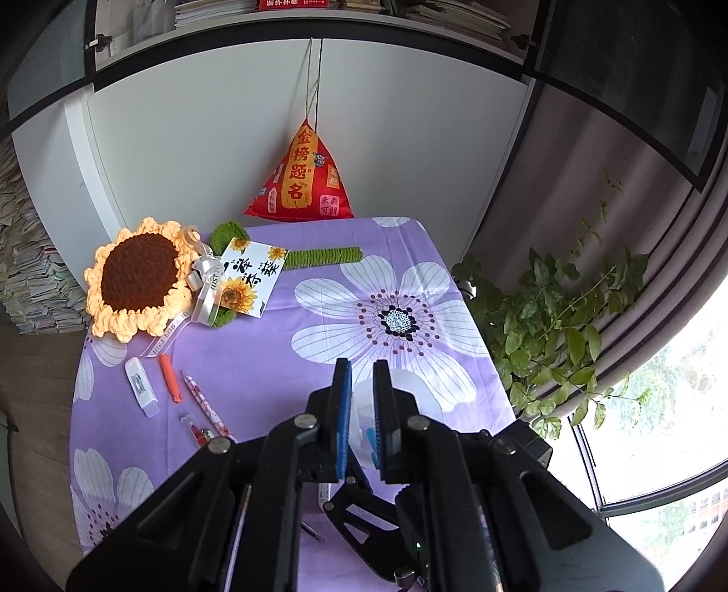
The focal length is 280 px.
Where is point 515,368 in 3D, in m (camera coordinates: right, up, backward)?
(0.281, -0.132, -0.461)

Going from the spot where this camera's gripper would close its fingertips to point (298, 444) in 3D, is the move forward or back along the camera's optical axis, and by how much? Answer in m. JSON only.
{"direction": "back", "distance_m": 0.060}

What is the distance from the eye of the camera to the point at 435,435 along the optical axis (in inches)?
2.85

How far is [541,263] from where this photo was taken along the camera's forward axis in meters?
0.437

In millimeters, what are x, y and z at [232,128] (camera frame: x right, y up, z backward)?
(-266, 337, -435)

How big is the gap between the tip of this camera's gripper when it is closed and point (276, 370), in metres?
0.191

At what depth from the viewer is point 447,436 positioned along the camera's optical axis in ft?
0.233

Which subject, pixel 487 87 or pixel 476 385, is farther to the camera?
pixel 487 87

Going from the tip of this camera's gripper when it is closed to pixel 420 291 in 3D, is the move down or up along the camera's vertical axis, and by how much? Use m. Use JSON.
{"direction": "up", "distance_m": 0.044}

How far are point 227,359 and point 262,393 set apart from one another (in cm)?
6.0

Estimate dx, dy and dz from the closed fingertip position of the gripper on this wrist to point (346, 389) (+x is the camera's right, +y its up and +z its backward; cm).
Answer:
(-0.7, 0.1, 3.2)

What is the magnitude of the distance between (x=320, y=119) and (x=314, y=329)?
1.407 ft

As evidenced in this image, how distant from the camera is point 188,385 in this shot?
0.251 m

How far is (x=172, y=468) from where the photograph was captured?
0.195m

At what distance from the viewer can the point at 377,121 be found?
51.2 centimetres

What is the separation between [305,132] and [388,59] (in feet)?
0.751

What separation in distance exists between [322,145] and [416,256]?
27.5cm

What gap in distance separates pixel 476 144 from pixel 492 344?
0.497m

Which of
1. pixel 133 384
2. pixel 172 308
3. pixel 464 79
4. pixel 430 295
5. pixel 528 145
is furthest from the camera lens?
pixel 528 145

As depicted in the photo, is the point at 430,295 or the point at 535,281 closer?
the point at 430,295

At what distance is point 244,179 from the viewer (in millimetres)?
536

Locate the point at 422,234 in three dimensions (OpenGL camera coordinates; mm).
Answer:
(97, 109, -464)

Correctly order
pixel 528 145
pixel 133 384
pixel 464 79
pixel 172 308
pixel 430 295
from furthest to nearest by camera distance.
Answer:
pixel 528 145 → pixel 464 79 → pixel 430 295 → pixel 172 308 → pixel 133 384

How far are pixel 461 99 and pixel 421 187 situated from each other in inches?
10.21

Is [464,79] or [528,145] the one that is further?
[528,145]

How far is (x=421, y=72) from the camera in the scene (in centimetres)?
43.0

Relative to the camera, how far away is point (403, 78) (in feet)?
1.435
